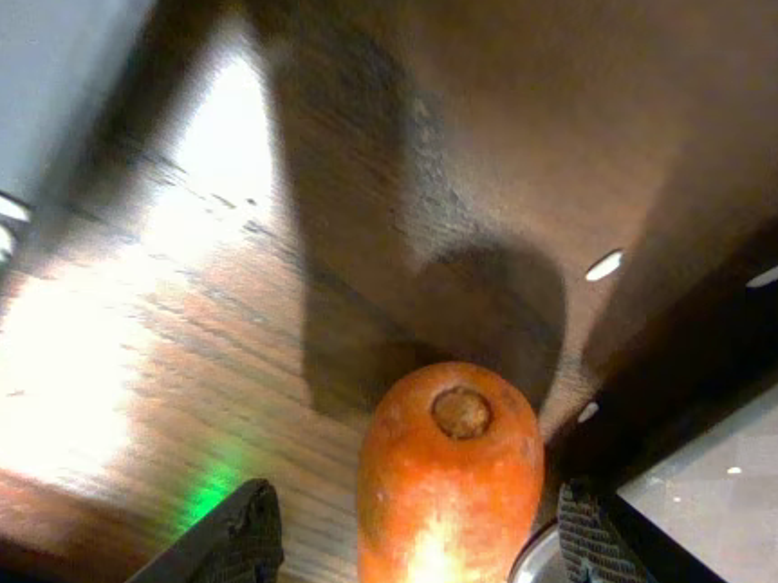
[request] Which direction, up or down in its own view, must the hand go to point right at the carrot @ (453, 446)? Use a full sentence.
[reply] For the jaws to point directly at the carrot @ (453, 446), the camera frame direction is up.
